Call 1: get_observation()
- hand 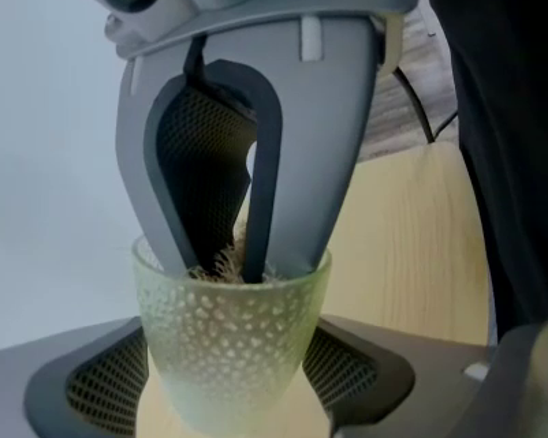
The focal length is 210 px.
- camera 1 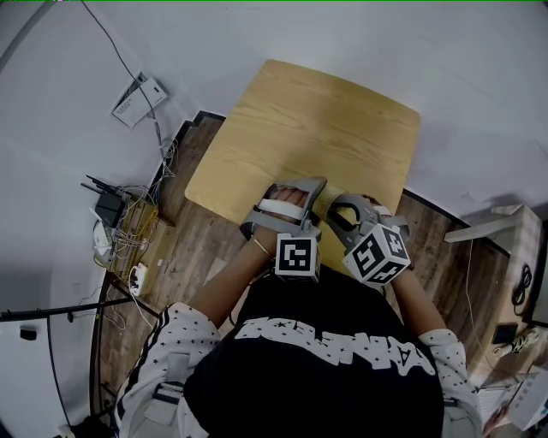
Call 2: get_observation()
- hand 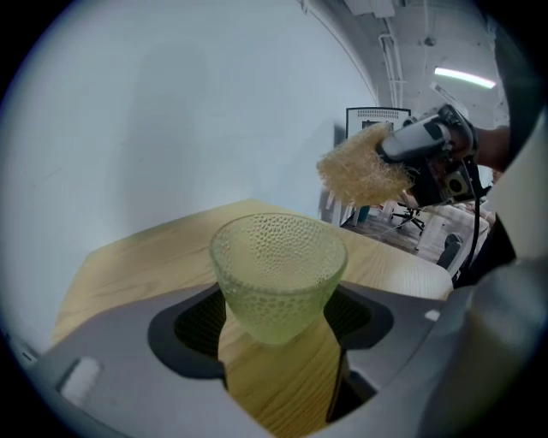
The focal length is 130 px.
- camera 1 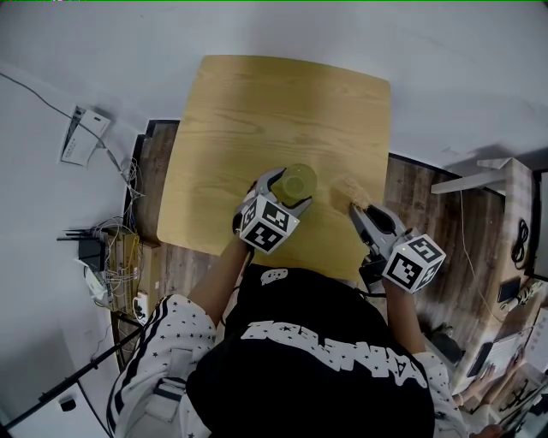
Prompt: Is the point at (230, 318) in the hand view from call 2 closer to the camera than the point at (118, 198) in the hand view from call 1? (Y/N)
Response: Y

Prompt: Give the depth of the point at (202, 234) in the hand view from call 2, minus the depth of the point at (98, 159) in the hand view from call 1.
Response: -11.8 cm

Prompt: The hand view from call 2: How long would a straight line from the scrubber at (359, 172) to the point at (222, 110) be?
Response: 45.6 cm

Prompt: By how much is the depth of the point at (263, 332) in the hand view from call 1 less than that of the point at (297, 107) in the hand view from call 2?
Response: 47.2 cm

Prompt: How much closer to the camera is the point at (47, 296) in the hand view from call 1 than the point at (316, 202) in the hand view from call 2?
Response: 60.8 cm

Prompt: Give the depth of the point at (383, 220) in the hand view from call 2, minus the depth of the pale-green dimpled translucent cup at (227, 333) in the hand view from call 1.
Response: 168.6 cm

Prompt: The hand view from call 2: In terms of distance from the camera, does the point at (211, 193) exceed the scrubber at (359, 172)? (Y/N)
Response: Y

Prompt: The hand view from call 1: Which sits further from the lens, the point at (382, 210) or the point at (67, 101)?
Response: the point at (67, 101)

